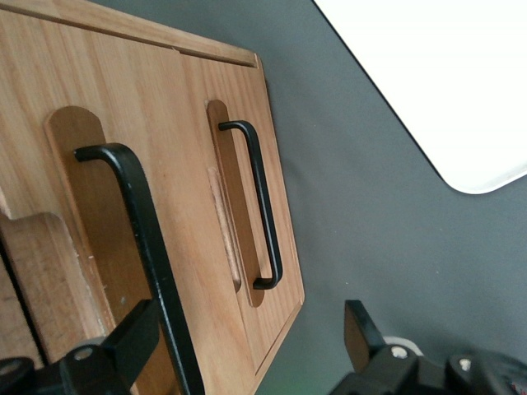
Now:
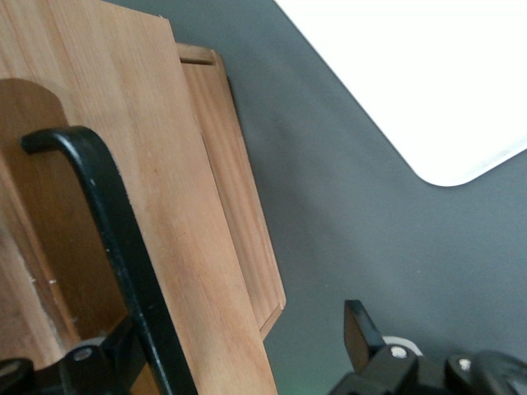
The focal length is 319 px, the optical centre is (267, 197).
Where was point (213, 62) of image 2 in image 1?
[255, 65]
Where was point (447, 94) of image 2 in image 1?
[478, 109]
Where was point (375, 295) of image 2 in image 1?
[394, 293]
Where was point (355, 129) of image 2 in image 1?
[388, 137]
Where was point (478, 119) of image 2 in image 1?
[505, 134]
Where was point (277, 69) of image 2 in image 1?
[316, 76]
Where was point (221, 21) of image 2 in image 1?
[265, 27]
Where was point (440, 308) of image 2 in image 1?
[456, 307]
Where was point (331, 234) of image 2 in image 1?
[355, 234]
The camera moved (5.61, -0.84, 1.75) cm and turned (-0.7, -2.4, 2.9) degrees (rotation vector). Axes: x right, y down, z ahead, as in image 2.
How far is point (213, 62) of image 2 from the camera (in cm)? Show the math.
In image 1: (255, 65)
Lens distortion: small
With the camera's turn undone = (255, 65) rotated by (0.7, 2.4, -2.9) degrees = (262, 61)
Shift in x = 262 - 213 = 49 px
Pixels from centre = 262 - 267 = -5 px
Depth = (focal length * move right - pixels from centre * move ahead) / shift = (319 * 5.61 - (-5) * 1.75) / 49 = (1789.59 - (-8.75)) / 49 = 1798.34 / 49 = 36.7 cm
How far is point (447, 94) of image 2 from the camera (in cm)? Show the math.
In image 1: (478, 109)
Lens distortion: small
With the camera's turn undone = (478, 109) rotated by (0.7, 2.4, -2.9) degrees = (494, 91)
Shift in x = 494 - 447 = 47 px
Pixels from centre = 494 - 267 = 227 px
Depth = (focal length * move right - pixels from centre * move ahead) / shift = (319 * 5.61 - 227 * 1.75) / 47 = (1789.59 - 397.25) / 47 = 1392.34 / 47 = 29.6 cm
